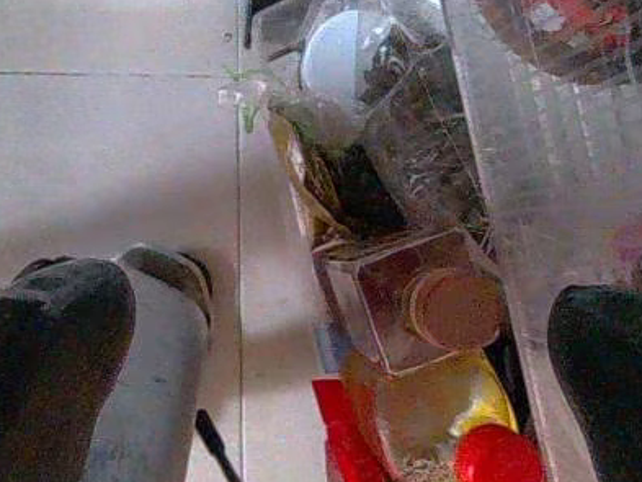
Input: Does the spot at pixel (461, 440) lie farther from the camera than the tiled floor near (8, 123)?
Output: no
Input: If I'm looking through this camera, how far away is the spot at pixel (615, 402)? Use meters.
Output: 0.08 m
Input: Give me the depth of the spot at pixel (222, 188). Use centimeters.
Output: 62 cm
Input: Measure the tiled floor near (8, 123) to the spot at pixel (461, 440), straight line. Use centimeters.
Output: 49 cm
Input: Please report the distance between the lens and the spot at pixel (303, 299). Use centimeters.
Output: 63 cm
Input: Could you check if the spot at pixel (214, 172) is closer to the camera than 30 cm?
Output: no
